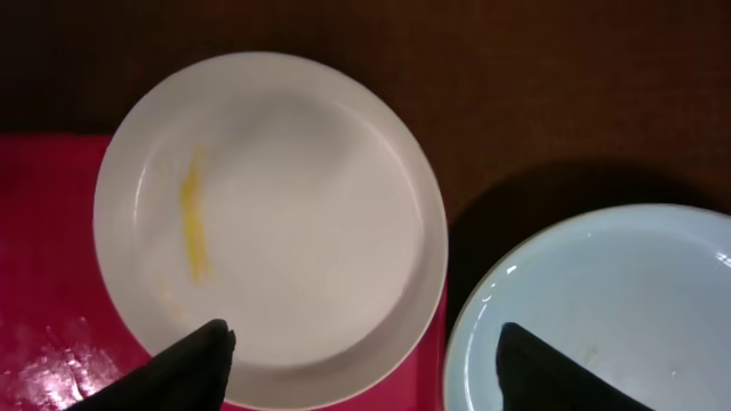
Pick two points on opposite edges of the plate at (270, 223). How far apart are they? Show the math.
Physical size ~ 20.3 cm
Edges: (116, 133), (427, 324)
Size in the image = sqrt((427 - 116)**2 + (324 - 133)**2) = 365 px
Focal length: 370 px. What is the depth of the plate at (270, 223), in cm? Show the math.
Distance = focal length * physical size / size in the image = 370 * 20.3 / 365 = 20.6 cm
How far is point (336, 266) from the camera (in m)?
0.214
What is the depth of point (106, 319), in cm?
23.6
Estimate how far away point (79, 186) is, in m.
0.235
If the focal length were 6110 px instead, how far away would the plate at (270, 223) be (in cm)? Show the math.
Distance = focal length * physical size / size in the image = 6110 * 20.3 / 365 = 339.8 cm
